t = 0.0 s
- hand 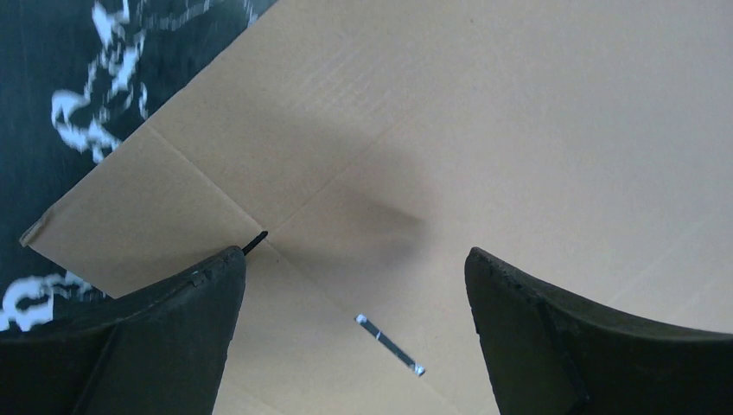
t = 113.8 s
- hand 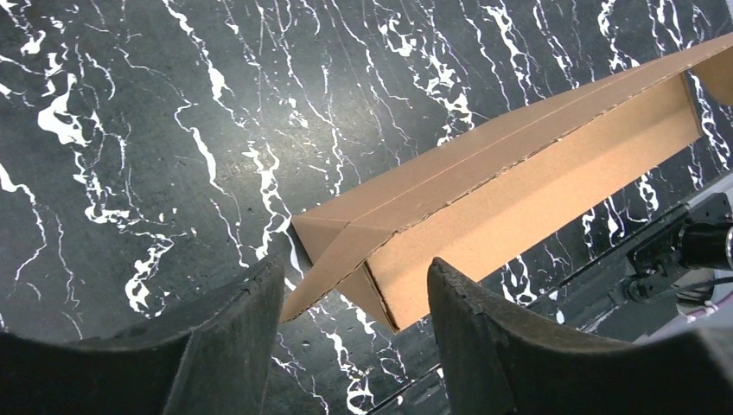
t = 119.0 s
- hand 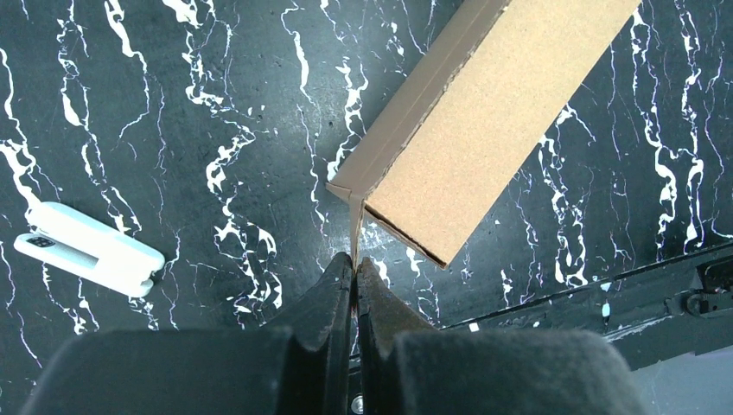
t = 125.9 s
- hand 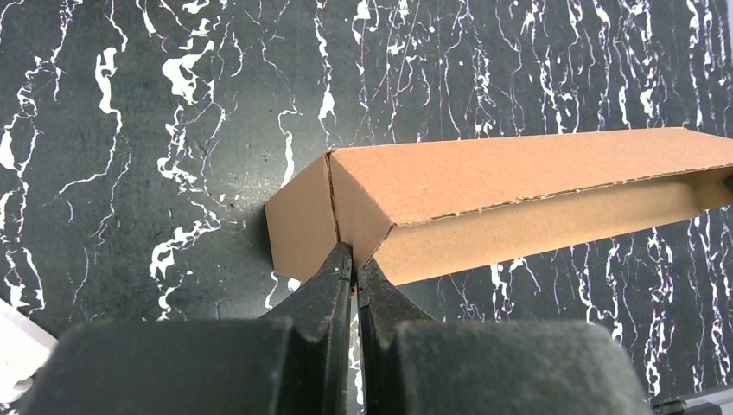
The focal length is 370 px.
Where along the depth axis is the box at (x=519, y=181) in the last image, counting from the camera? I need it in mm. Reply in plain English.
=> From where the picture was taken, the box at (x=519, y=181) in the last image is about 160 millimeters away.
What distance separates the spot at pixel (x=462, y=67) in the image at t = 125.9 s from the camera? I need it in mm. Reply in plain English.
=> The spot at pixel (x=462, y=67) in the image at t = 125.9 s appears at a camera distance of 414 millimeters.
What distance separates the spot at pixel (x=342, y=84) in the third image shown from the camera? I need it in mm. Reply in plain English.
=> The range from the camera to the spot at pixel (x=342, y=84) in the third image shown is 345 millimeters.
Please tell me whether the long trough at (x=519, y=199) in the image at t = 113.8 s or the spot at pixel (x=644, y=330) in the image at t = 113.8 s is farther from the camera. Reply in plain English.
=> Comparing the long trough at (x=519, y=199) in the image at t = 113.8 s with the spot at pixel (x=644, y=330) in the image at t = 113.8 s, the object at greater depth is the spot at pixel (x=644, y=330) in the image at t = 113.8 s.
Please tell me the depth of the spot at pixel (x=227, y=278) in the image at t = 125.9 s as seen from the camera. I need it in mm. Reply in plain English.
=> Relative to the camera, the spot at pixel (x=227, y=278) in the image at t = 125.9 s sits at a depth of 306 millimeters.
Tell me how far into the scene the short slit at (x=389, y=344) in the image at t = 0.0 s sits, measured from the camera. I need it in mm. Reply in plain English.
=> Relative to the camera, the short slit at (x=389, y=344) in the image at t = 0.0 s sits at a depth of 187 millimeters.
